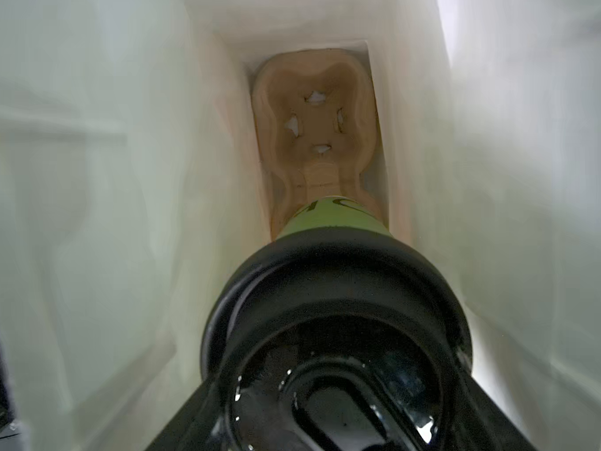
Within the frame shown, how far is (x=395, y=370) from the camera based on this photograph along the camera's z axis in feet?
0.26

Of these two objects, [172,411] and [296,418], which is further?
[172,411]

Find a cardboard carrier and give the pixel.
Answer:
(315, 100)

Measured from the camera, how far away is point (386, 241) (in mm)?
84

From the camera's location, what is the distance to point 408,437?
83 mm

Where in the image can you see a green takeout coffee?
(332,224)

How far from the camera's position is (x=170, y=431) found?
78mm

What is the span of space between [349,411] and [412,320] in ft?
0.10

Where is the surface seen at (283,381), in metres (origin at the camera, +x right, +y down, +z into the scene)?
(-0.004, 0.038, 0.082)

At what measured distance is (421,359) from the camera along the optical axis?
79 mm

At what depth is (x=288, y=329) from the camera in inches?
3.11

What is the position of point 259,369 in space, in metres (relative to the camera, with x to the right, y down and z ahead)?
(-0.010, 0.035, 0.083)

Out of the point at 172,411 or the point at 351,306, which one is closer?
the point at 351,306

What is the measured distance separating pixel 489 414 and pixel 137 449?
120mm

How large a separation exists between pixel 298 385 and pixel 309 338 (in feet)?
0.04

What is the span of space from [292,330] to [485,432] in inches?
2.11

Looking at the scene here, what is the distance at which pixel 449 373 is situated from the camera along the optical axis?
7.8cm

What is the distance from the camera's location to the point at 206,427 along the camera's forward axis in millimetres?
84

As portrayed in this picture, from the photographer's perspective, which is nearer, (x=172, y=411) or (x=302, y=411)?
(x=302, y=411)
